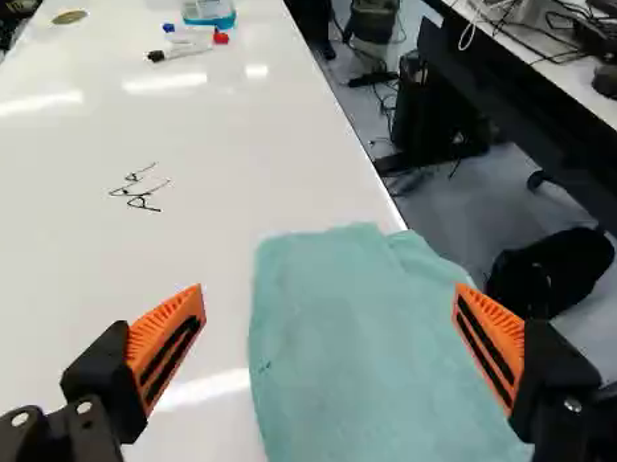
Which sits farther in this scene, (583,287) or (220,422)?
(583,287)

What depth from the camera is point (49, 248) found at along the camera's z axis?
36.7 centimetres

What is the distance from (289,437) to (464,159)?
1636 millimetres

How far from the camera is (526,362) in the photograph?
0.374 ft

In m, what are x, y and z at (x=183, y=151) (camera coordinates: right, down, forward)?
(-0.177, -0.113, 0.455)

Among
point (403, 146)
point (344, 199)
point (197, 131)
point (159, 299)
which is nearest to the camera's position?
point (159, 299)

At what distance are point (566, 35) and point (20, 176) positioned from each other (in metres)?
0.990

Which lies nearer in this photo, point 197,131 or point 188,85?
point 197,131

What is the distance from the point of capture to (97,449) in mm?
97

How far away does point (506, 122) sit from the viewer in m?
0.696

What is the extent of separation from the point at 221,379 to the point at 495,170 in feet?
5.406

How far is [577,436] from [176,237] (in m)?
0.363

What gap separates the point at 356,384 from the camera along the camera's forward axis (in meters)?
0.259

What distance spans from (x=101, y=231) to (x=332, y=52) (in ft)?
7.196

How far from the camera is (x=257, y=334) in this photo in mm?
294

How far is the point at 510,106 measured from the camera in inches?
26.00

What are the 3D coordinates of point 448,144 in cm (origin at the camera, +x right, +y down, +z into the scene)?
(70.4, -43.3, 154.5)

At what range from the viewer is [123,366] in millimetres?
117

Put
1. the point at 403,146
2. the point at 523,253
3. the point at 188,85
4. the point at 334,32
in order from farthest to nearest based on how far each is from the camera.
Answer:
the point at 334,32 → the point at 403,146 → the point at 523,253 → the point at 188,85

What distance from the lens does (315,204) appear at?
0.386 m

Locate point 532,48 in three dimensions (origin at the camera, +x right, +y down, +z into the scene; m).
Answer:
(0.441, -0.359, 0.583)

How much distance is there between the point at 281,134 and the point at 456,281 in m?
0.314

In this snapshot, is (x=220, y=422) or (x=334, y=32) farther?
(x=334, y=32)
